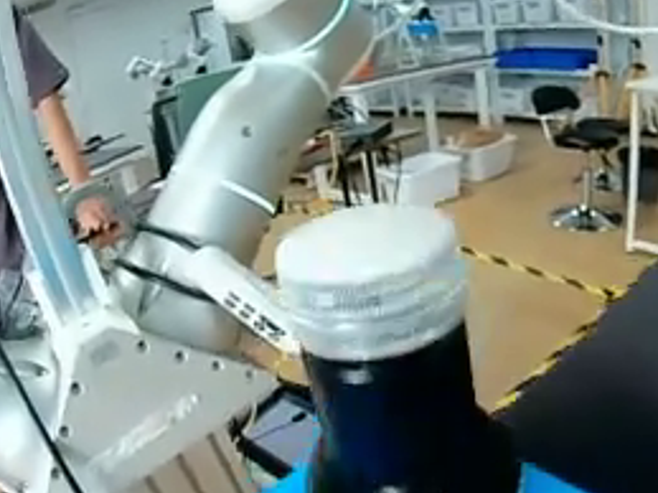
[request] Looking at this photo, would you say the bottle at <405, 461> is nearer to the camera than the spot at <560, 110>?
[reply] Yes.
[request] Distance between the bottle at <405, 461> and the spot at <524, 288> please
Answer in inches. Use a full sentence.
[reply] Taking depth into account, the bottle at <405, 461> and the spot at <524, 288> are 75.7 inches apart.
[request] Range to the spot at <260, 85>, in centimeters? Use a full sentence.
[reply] The distance from the camera to the spot at <260, 85> is 54.1 centimeters.
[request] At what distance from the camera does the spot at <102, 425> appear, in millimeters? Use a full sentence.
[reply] Measured from the camera, the spot at <102, 425> is 418 millimeters away.
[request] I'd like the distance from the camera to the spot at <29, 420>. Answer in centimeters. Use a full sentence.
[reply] The distance between the lens and the spot at <29, 420> is 39.9 centimeters.
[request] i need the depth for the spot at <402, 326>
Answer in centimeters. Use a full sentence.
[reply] The camera sees the spot at <402, 326> at a depth of 10.2 centimeters.
